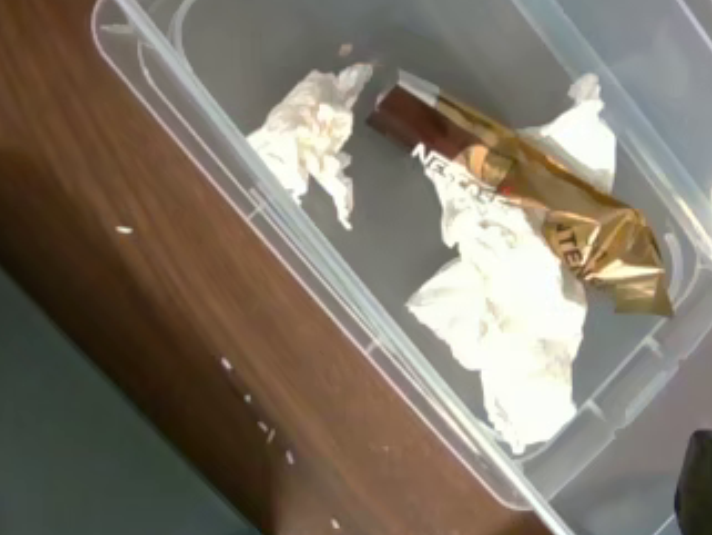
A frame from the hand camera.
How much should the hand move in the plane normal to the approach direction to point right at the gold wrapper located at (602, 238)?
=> Right: 12.2 centimeters, down: 8.0 centimeters.
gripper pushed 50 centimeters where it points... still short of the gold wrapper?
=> No.
